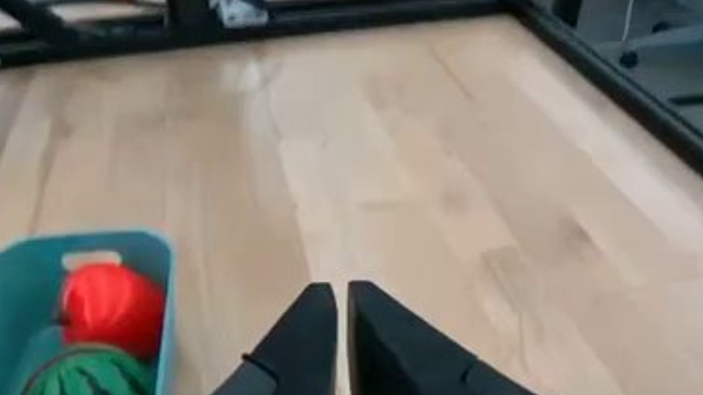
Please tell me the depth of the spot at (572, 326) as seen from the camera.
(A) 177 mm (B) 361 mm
(B) 361 mm
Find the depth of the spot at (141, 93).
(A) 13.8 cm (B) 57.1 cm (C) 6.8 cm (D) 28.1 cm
(B) 57.1 cm
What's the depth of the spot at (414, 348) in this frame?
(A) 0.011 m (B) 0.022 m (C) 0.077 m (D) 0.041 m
(C) 0.077 m
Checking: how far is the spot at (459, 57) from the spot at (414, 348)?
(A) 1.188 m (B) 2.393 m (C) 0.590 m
(C) 0.590 m
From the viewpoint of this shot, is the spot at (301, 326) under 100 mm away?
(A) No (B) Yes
(B) Yes
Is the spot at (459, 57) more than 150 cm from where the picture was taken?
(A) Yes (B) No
(B) No
